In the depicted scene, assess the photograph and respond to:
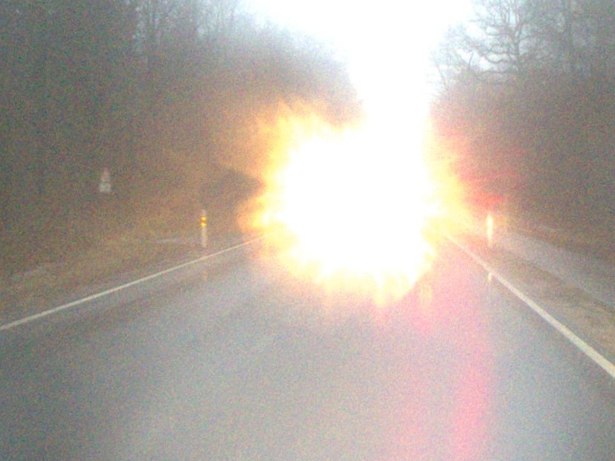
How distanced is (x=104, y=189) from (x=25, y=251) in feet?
58.5

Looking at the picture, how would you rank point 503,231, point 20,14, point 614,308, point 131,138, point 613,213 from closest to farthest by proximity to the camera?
point 614,308, point 503,231, point 613,213, point 20,14, point 131,138

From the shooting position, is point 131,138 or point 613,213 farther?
point 131,138

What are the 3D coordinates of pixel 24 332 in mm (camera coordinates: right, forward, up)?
(-3428, 16139, -1185)

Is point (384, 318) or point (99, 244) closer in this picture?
point (384, 318)

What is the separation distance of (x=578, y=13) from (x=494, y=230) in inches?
354

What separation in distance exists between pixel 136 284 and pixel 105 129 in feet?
133

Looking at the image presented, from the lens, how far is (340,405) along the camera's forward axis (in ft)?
30.6

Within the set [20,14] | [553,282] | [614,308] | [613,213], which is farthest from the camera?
[20,14]

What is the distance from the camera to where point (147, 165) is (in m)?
61.9

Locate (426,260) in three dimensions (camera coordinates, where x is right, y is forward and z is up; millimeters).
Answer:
(2787, 29969, -677)

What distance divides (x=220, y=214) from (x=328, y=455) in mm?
30469

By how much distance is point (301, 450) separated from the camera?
7641 mm

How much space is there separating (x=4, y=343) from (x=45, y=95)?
4249 cm

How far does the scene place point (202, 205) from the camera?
37.9m

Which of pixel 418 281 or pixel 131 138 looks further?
pixel 131 138

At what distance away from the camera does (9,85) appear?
5472 cm

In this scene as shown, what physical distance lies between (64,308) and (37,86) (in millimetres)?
39274

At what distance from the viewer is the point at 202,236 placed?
125 ft

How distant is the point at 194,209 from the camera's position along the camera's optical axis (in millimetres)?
37817

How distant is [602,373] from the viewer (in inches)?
445

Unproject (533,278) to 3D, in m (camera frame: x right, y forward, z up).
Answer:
(4.37, 24.58, -0.88)

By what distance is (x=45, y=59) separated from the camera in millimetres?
56677
